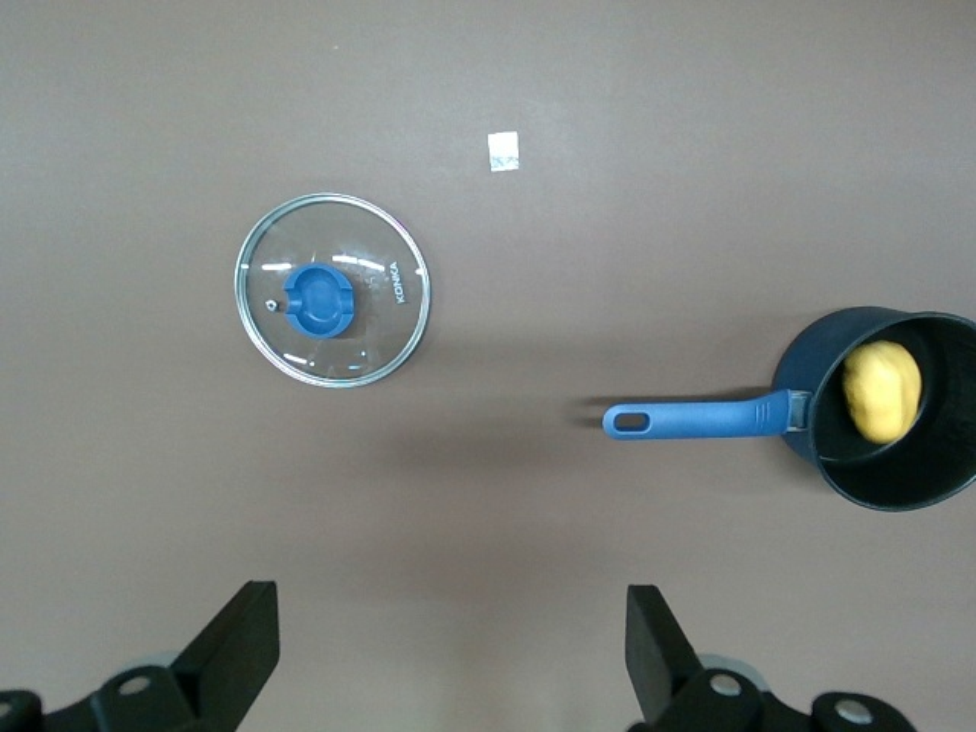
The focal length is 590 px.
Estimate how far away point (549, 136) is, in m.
0.501
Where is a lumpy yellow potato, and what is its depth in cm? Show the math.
Location: (882, 377)
Endpoints: (881, 340), (881, 443)
Span in pixels = 443 − 340 = 103 px
True span ≈ 9.0 cm
Depth = focal length × true span ÷ span in pixels = 590 × 9.0 ÷ 103 = 51.6 cm
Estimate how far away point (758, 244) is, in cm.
52.5
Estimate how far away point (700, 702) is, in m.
0.100
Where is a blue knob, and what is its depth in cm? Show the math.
Location: (321, 311)
Endpoints: (318, 264), (318, 337)
Span in pixels = 337 − 264 = 73 px
True span ≈ 5.9 cm
Depth = focal length × true span ÷ span in pixels = 590 × 5.9 ÷ 73 = 47.7 cm
